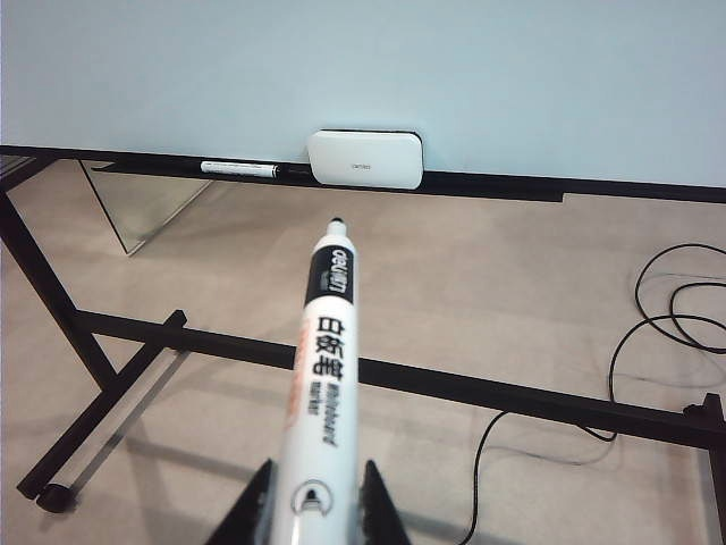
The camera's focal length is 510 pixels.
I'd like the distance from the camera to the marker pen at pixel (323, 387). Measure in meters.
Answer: 0.11 m
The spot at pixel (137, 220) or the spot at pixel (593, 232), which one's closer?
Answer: the spot at pixel (593, 232)
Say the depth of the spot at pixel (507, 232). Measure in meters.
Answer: 1.64 m
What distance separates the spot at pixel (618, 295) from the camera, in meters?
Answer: 1.35 m
